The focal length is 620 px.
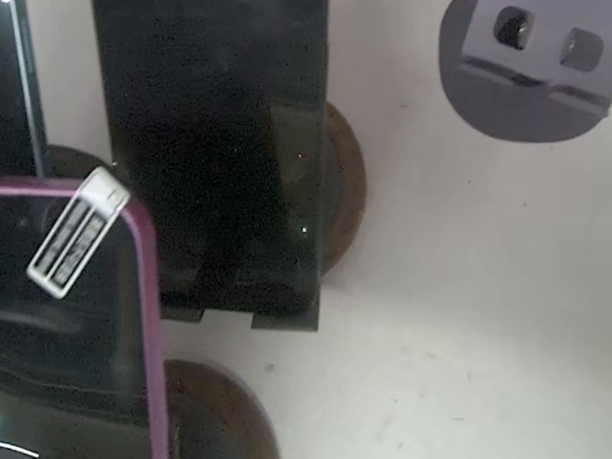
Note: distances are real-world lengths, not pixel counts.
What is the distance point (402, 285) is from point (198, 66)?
0.127m

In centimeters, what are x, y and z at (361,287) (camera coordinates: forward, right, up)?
(26.9, 2.5, -2.2)

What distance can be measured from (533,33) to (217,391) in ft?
0.590

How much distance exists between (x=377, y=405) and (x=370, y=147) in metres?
0.102

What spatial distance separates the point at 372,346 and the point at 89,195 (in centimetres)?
15.2

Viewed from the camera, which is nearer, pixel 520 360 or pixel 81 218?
pixel 81 218

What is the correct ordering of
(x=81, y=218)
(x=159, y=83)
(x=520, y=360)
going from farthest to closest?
(x=520, y=360) > (x=159, y=83) > (x=81, y=218)

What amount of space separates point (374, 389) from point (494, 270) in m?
0.068

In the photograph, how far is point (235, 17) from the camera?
7.09 inches

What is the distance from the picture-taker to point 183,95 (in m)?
0.196

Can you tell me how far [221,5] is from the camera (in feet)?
0.585

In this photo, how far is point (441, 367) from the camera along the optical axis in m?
0.259

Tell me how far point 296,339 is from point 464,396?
7.1 cm

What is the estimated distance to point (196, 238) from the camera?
0.747ft

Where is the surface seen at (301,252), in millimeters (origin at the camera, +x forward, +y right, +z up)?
(224, 0, -6)

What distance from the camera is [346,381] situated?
0.861 ft

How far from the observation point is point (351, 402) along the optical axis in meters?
0.261

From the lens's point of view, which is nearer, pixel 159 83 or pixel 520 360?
pixel 159 83

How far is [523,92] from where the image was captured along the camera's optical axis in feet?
0.912

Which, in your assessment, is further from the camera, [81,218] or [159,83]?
[159,83]

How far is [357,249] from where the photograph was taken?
27.3 centimetres

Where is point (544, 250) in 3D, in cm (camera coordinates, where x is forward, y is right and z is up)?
(26.3, 10.3, -0.8)

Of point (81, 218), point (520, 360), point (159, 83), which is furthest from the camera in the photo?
point (520, 360)
